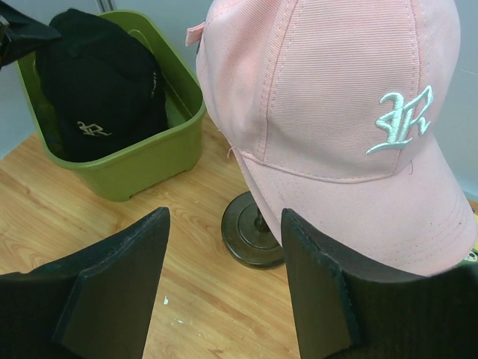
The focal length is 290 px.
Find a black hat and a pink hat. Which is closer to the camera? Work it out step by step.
Black hat: pixel (101, 78), depth ≈ 44.7 cm
Pink hat: pixel (324, 91), depth ≈ 15.8 cm
Comparison: 15.8 < 44.7
Closer: pink hat
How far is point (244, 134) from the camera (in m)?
0.207
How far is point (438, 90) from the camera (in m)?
0.165
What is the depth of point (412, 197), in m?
0.203
